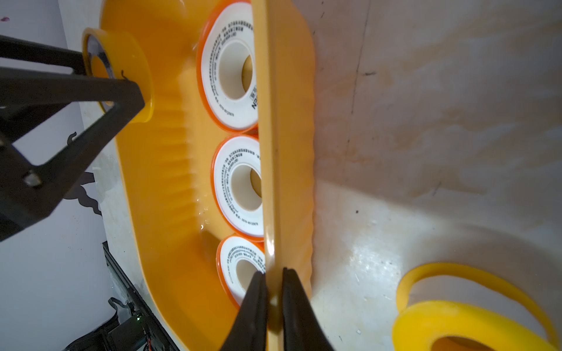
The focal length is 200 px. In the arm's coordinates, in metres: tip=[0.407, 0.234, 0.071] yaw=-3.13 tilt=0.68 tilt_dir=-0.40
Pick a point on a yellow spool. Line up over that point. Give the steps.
Yellow spool: at (471, 318)
Where the gripper would land: (323, 233)
Error right in the picture: about 0.072 m
Error up in the picture: about 0.001 m
Picture right, in the arm's axes = (cos(yaw), sin(yaw)) = (cos(-3.13), sin(-3.13)) = (-1.000, -0.012)
Picture up, in the arm's axes = (-sin(yaw), cos(yaw)) = (0.012, -1.000)
Move = error right * picture right + error up * picture up = 0.072 * (-1.000, -0.012) + 0.001 * (0.012, -1.000) = (-0.072, -0.002) m
New position = tip + move = (0.407, 0.234) + (-0.072, -0.002) = (0.335, 0.232) m
Length of the move = sqrt((-0.072)^2 + (-0.002)^2) = 0.072 m
Lined up to begin with (within 0.02 m)? 0.072 >= 0.02, so no
